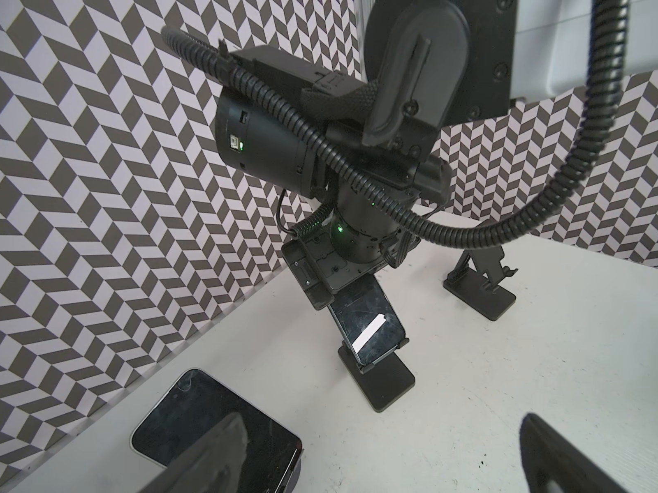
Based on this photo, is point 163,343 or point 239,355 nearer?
point 239,355

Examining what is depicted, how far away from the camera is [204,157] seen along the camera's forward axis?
484 millimetres

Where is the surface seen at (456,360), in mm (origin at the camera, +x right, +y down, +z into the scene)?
(188, 157, 377)

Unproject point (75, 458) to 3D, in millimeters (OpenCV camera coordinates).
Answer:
(-330, 262, 406)

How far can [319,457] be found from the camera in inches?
12.88

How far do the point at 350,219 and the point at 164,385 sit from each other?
43.0cm

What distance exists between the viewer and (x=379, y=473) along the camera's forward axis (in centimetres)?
29.9

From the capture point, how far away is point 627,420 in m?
0.269

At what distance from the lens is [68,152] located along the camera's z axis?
0.379 metres

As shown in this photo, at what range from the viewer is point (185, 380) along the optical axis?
275mm

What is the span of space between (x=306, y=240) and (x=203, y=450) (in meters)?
0.195

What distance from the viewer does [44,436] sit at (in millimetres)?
432

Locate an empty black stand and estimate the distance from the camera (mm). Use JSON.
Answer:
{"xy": [480, 281], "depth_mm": 472}

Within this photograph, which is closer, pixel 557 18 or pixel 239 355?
pixel 557 18

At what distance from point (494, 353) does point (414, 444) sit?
17.2 centimetres

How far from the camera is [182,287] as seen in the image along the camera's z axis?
20.28 inches

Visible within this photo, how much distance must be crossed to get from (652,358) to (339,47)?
0.750 metres

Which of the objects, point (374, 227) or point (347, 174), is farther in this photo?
point (374, 227)
